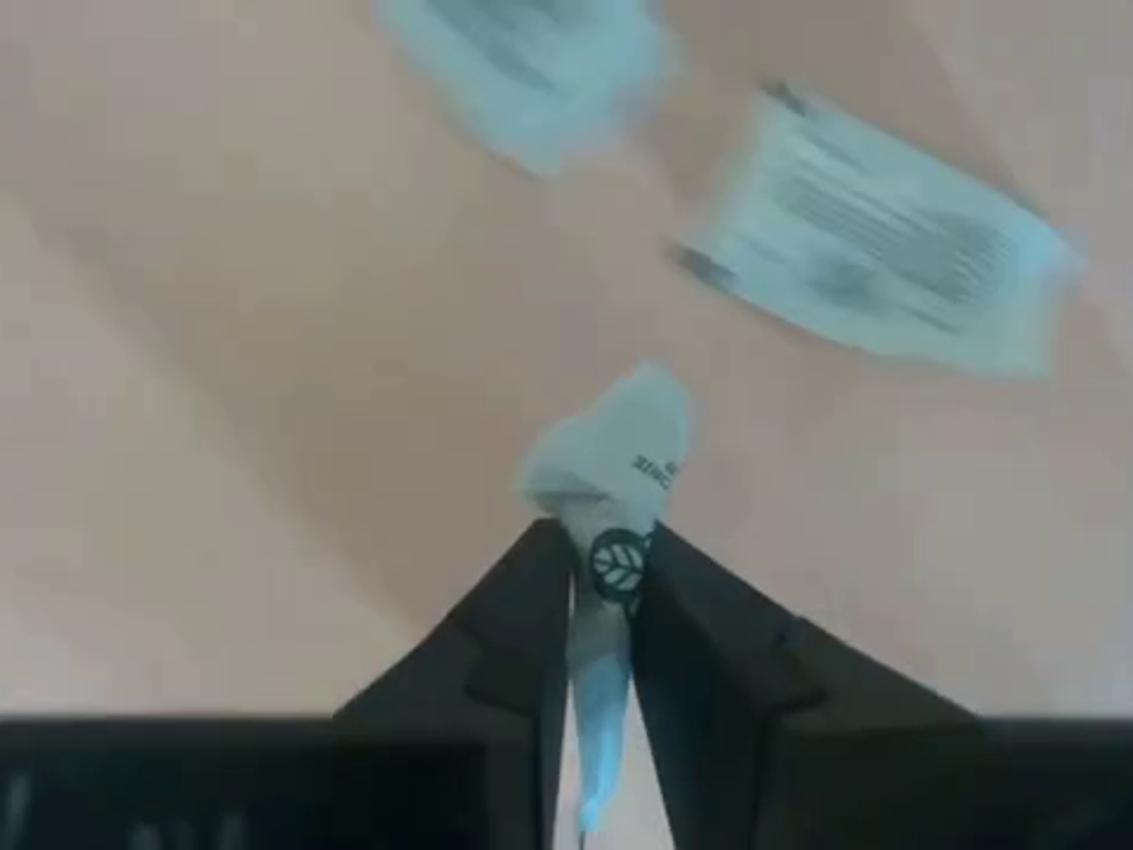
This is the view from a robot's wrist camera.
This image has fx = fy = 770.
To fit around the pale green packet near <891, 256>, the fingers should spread 3.2 cm.
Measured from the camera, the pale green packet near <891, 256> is 12.7 cm away.
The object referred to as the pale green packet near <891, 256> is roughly 6.0 cm long.
